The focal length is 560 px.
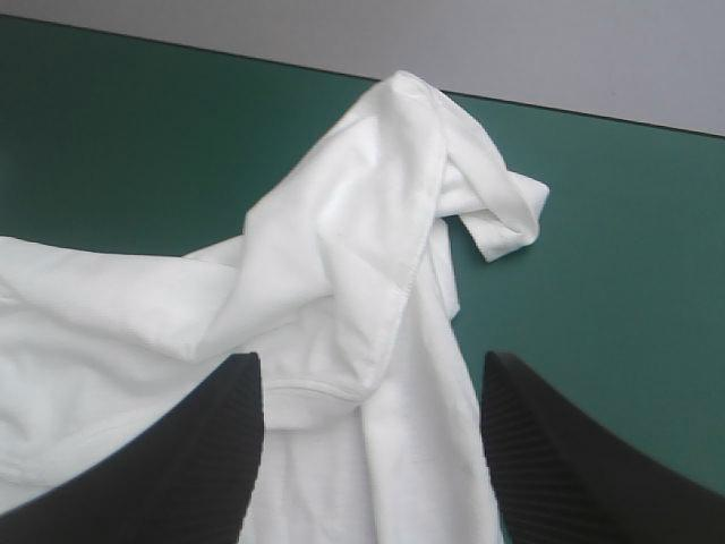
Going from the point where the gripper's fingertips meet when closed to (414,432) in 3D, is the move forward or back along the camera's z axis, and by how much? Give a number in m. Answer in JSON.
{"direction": "forward", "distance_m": 0.167}

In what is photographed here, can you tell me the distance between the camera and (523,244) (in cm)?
32.4

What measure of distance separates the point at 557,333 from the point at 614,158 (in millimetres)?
115

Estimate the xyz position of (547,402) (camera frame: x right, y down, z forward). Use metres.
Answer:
(0.031, 0.026, 0.095)

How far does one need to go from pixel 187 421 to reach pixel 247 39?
0.362 m

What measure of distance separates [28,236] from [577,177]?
0.350 m

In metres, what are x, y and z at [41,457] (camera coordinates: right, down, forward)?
(-0.178, 0.118, 0.315)

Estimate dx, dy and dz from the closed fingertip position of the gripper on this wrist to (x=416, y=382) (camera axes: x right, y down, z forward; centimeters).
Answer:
(2.7, 4.0, 17.2)

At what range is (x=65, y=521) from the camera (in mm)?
63

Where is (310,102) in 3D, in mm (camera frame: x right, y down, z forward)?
(-34, -97, 379)

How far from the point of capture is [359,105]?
35.1cm

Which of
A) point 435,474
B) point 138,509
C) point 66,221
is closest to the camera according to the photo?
point 138,509

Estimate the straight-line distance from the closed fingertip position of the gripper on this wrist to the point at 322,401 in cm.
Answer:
17.9

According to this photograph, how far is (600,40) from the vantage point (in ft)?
1.213

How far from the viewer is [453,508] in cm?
28.2

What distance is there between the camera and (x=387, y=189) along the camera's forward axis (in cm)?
31.7

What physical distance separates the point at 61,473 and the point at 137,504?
296 millimetres

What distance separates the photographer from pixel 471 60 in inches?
14.79

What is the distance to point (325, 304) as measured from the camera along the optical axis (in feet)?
1.011

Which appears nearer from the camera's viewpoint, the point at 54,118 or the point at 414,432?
the point at 414,432

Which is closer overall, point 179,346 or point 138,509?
point 138,509

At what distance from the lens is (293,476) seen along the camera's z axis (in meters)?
0.292

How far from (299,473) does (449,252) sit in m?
0.143

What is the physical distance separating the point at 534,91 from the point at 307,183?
6.39 inches

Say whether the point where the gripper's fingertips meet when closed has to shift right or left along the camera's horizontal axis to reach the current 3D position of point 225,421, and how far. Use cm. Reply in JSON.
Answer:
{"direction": "left", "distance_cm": 2.4}

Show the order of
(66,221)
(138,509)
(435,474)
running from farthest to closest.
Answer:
1. (66,221)
2. (435,474)
3. (138,509)
